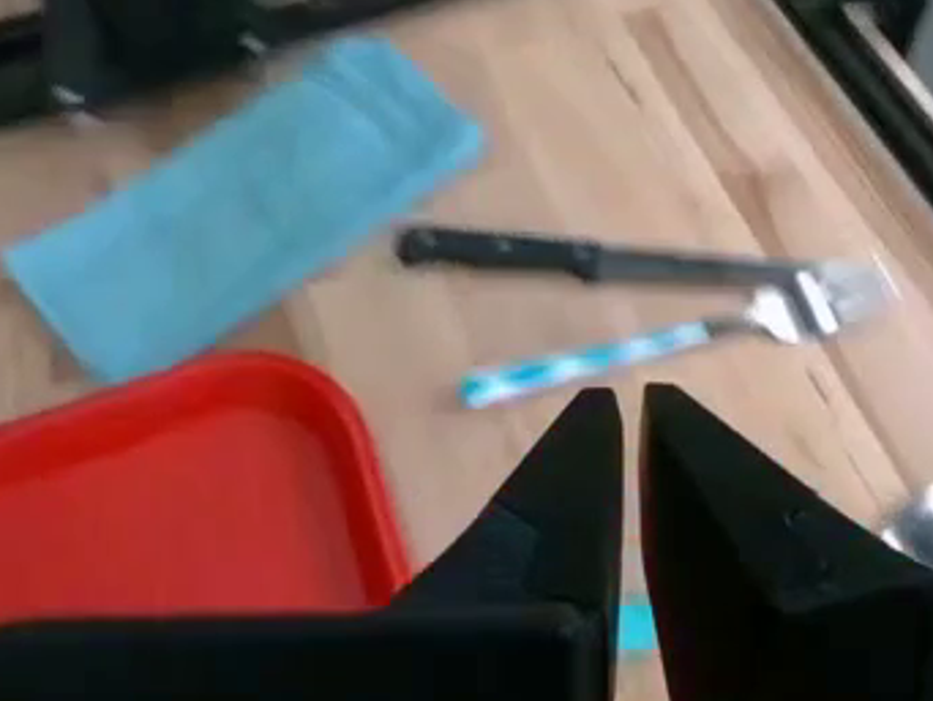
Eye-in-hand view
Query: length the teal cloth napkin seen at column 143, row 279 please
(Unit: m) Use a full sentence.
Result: The estimate for the length of the teal cloth napkin seen at column 143, row 279 is 0.235 m.
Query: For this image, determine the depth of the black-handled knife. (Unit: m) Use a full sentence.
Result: The range from the camera to the black-handled knife is 0.450 m.
